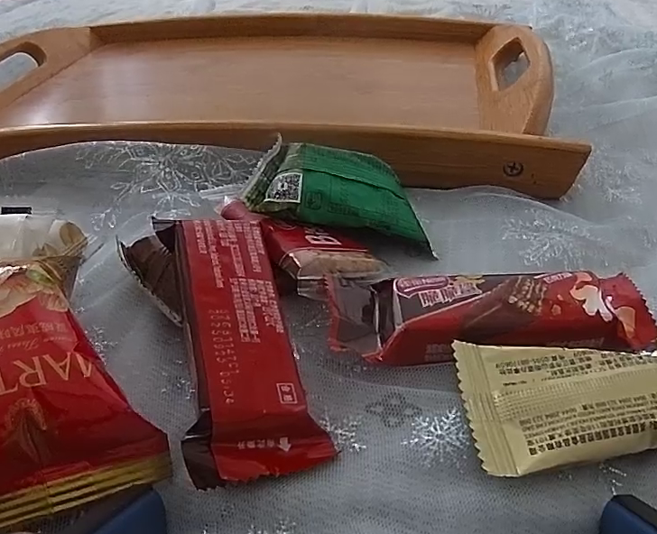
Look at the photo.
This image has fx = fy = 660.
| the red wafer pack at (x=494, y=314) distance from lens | 17.7 cm |
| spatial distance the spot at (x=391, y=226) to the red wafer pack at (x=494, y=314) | 5.9 cm |
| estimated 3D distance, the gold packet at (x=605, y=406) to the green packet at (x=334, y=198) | 11.1 cm |
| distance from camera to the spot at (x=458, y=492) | 14.1 cm |
